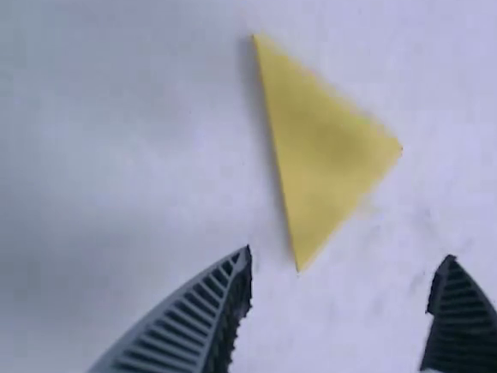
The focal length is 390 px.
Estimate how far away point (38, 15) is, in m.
0.143
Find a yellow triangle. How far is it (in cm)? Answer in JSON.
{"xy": [320, 151], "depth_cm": 16.0}
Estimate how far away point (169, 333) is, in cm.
8.9
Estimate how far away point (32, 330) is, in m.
0.198
